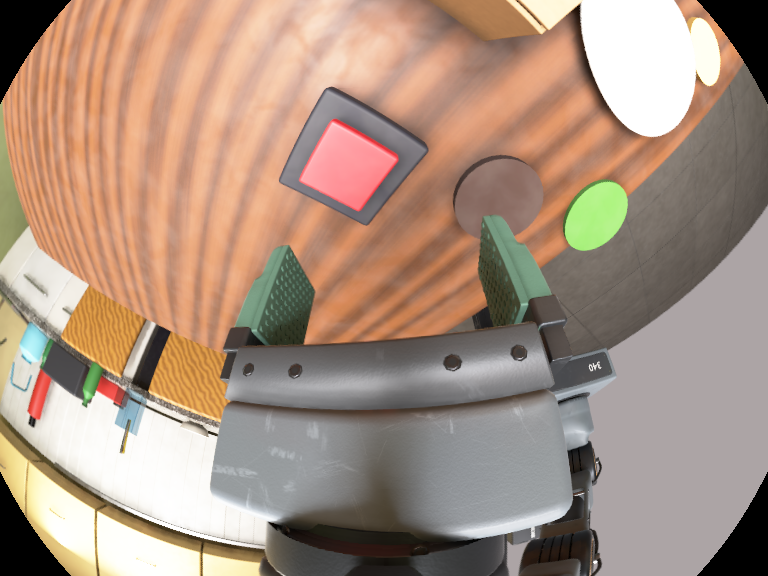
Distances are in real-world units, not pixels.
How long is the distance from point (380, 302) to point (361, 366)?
29.5 cm

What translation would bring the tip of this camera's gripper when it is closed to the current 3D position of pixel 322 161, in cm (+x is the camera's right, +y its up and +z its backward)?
(-4.9, 8.1, -4.7)

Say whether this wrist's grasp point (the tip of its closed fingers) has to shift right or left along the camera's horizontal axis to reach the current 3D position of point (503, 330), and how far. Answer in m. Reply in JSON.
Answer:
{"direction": "right", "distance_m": 0.030}

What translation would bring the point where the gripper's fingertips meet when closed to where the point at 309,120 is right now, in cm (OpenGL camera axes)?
(-5.9, 11.2, -3.1)

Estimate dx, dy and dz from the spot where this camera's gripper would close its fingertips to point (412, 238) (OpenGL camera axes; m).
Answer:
(0.029, 0.038, -0.144)

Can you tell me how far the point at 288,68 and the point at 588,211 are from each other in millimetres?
333

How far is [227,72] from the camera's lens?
0.132 metres

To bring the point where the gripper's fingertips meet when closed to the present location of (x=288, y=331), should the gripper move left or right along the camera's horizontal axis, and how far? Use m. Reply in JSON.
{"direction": "left", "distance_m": 0.047}

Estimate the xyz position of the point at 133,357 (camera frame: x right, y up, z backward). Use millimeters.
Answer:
(-1239, -344, -800)

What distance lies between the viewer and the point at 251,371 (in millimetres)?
69

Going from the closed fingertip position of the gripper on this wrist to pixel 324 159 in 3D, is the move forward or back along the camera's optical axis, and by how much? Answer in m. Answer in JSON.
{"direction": "forward", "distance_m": 0.045}

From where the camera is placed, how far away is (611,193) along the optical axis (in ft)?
0.648

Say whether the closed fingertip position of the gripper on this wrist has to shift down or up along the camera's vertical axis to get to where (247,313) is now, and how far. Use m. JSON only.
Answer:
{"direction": "down", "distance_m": 0.026}

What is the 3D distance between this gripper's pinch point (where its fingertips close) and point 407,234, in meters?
0.148

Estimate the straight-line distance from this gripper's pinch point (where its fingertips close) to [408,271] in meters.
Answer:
0.185

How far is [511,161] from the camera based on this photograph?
19.0 cm

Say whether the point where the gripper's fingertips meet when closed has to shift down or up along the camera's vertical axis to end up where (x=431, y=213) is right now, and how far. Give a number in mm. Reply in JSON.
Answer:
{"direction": "up", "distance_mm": 60}

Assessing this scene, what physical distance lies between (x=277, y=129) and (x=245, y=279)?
0.720 ft

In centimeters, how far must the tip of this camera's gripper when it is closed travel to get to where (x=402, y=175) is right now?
10.4

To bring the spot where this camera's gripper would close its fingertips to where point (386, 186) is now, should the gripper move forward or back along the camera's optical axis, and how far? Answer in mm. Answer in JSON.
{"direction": "forward", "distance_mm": 76}
